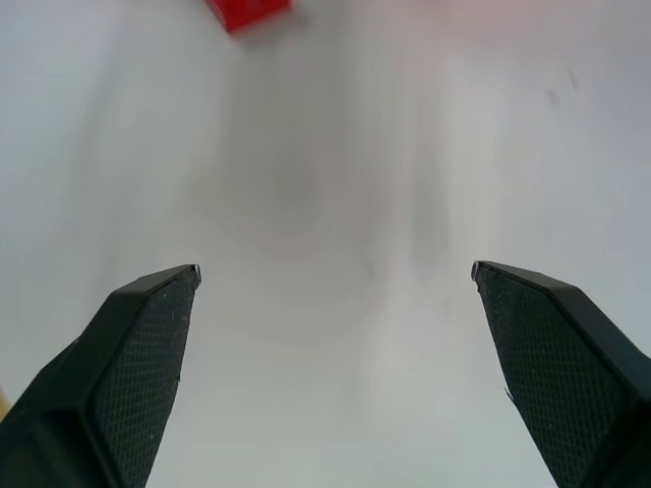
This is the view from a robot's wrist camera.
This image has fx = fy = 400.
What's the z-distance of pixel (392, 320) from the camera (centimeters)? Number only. 15.3
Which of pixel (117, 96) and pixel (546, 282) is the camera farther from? pixel (117, 96)
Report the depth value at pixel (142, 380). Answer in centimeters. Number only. 6.9
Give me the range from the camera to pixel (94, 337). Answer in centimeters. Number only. 6.4
